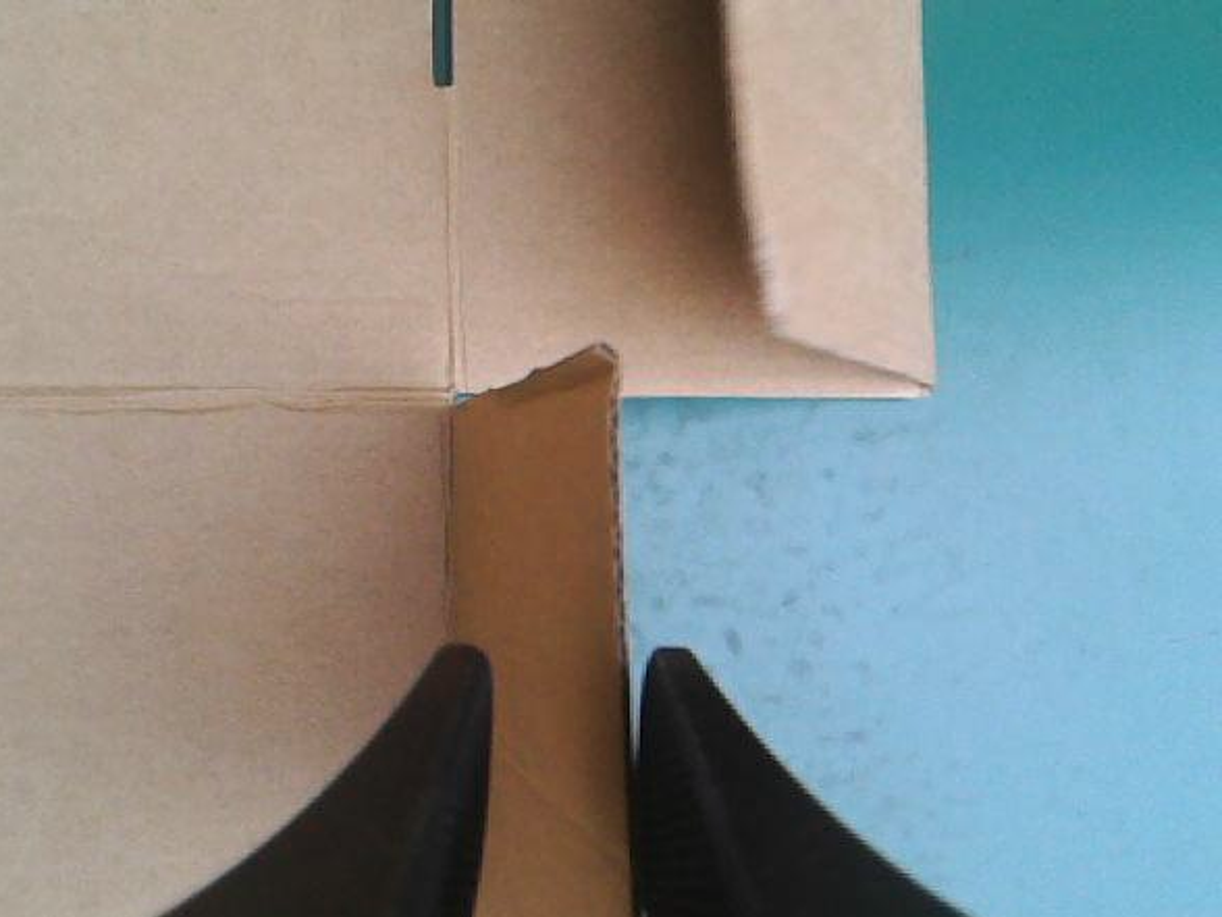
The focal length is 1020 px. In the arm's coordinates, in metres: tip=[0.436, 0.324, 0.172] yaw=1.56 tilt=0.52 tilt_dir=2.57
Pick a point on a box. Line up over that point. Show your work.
Box: at (213, 258)
Spot straight below the gripper: (443, 648)
Offset right in the picture ≈ -0.044 m
Offset up in the picture ≈ 0.070 m
Picture right, in the arm's axes = (cos(yaw), sin(yaw)) = (cos(1.56), sin(1.56)) = (0.011, 1.000)
Picture up, in the arm's axes = (-sin(yaw), cos(yaw)) = (-1.000, 0.011)
Move = offset right × picture right + offset up × picture up = -0.044 × (0.011, 1.000) + 0.070 × (-1.000, 0.011) = (-0.070, -0.043) m
Goal = tip + move = (0.436, 0.324) + (-0.070, -0.043) = (0.366, 0.281) m
Length of the move = √((-0.070)² + (-0.043)²) = 0.082 m
Lined up before moving (within 0.02 m)? 0.082 ≥ 0.02, so no
